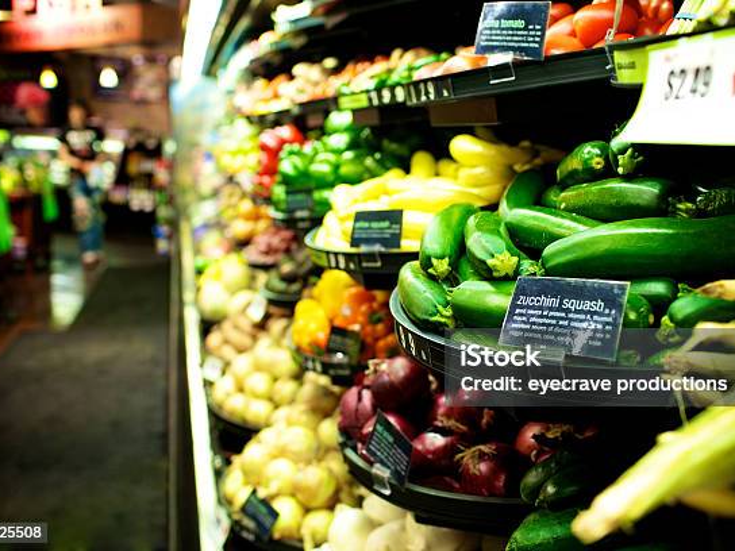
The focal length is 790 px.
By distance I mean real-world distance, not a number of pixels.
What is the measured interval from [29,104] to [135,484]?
42.5 ft

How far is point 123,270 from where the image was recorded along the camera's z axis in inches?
409

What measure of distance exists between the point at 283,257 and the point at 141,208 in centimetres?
1339

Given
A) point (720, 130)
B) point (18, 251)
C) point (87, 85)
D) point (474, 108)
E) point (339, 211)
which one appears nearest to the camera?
point (720, 130)

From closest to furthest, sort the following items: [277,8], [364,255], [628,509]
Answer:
[628,509] < [364,255] < [277,8]

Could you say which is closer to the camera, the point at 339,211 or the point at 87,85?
the point at 339,211

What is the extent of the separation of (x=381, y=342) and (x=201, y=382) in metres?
1.45

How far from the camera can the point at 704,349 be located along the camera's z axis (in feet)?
2.99

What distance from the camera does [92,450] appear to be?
4302mm

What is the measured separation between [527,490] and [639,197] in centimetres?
52

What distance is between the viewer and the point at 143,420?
4.79 m

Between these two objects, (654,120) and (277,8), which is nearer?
(654,120)

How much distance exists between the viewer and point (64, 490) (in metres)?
3.77

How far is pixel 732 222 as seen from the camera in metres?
1.05

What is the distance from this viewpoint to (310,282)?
10.6 ft

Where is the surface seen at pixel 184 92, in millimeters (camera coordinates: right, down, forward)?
(-2103, -2103, 9070)

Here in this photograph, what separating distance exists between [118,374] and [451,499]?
4.71 meters

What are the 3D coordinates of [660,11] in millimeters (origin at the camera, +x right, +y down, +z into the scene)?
(541, -489, 1457)

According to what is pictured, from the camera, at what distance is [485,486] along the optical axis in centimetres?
154

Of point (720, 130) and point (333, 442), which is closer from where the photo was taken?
point (720, 130)

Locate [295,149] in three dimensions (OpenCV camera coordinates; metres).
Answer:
(-0.29, -0.51, 3.19)

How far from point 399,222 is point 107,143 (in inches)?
763

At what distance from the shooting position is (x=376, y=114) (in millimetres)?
2252
